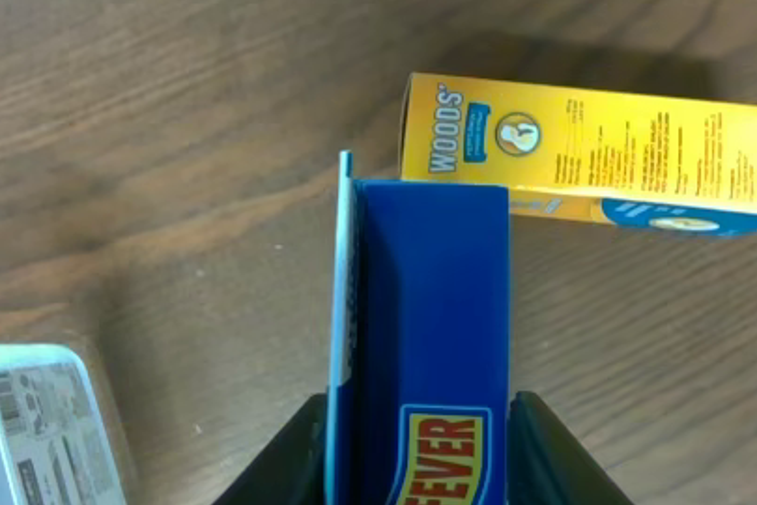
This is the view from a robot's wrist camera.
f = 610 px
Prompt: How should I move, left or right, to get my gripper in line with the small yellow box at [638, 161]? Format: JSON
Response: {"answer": "right"}

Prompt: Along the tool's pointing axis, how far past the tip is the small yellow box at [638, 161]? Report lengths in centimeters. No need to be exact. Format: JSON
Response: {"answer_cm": 13}

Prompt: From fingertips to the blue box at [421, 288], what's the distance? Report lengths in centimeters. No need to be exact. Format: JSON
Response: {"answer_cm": 3}

